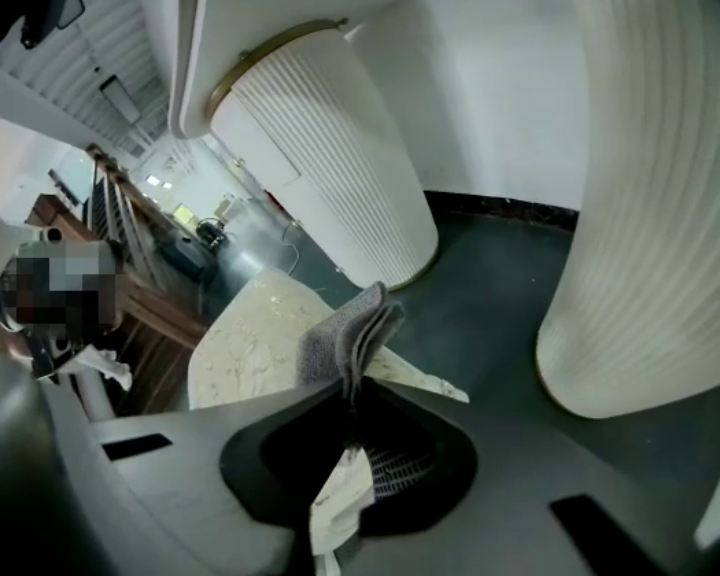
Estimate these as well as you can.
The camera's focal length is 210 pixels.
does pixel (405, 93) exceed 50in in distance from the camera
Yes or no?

no

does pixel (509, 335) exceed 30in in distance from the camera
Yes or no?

no

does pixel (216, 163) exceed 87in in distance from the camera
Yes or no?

yes

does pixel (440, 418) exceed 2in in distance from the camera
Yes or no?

yes

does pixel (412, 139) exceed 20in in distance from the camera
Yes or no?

yes

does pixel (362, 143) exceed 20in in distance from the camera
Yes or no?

no

